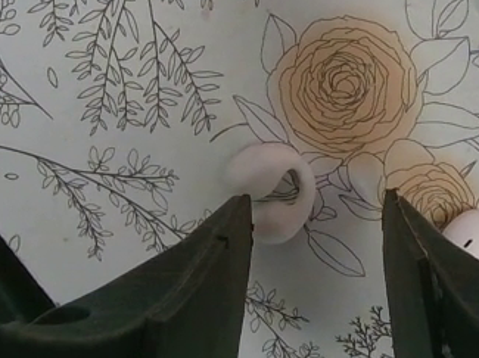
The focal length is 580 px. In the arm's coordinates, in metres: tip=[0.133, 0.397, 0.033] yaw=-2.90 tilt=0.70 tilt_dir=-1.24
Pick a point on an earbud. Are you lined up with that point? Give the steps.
Earbud: pixel (260, 165)
Spot straight below the gripper: (322, 190)
Gap right in the image ~ -0.018 m
Gap up in the image ~ 0.007 m
Image right, in the arm's axes = (cos(yaw), sin(yaw)) = (cos(-2.90), sin(-2.90)) = (-0.971, -0.239)
Image up, in the arm's axes = (-sin(yaw), cos(yaw)) = (0.239, -0.971)
Move = gap right * image right + gap up * image up = -0.018 * (-0.971, -0.239) + 0.007 * (0.239, -0.971) = (0.019, -0.002) m
Goal = tip + move = (0.133, 0.397) + (0.019, -0.002) = (0.152, 0.395) m
Distance to move = sqrt(0.019**2 + (-0.002)**2) = 0.019 m
Lined up (within 0.02 m)? 0.019 < 0.02, so yes
